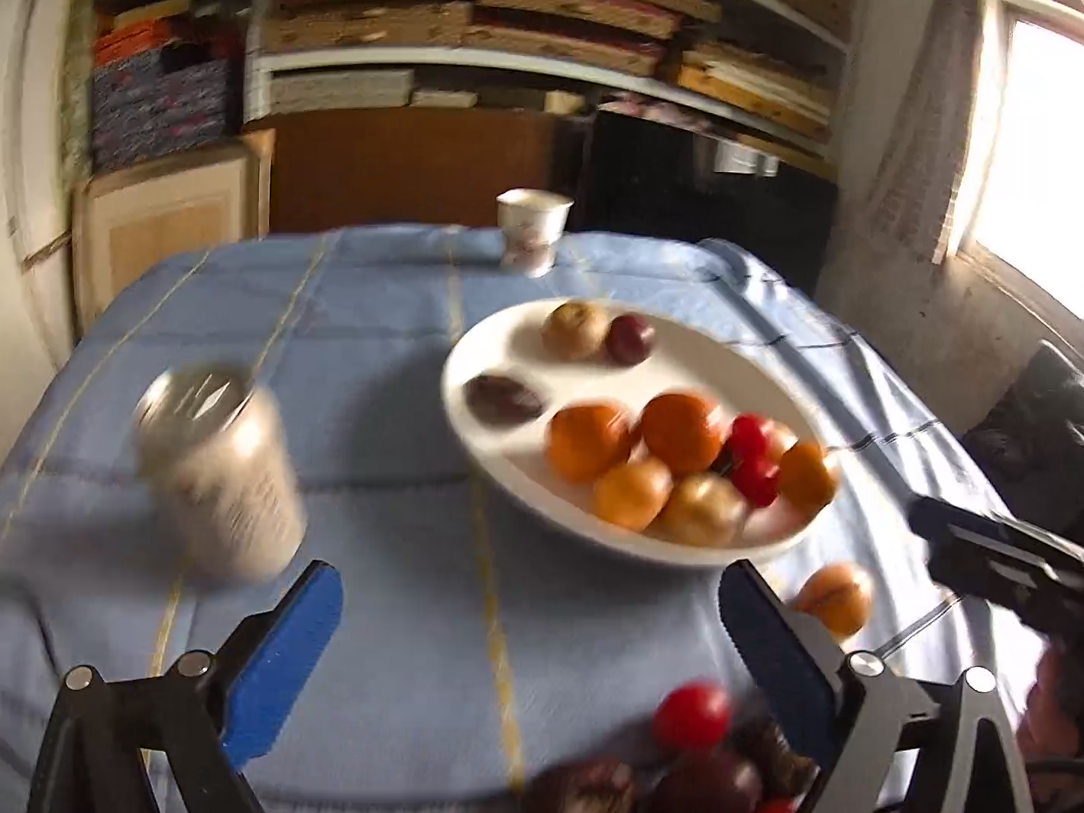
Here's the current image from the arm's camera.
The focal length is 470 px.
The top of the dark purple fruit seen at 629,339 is 4.0 centimeters above the table.
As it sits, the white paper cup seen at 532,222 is 7.8 centimeters tall.
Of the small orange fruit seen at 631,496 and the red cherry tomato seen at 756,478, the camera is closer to the small orange fruit.
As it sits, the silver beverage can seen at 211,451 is 8.8 centimeters tall.
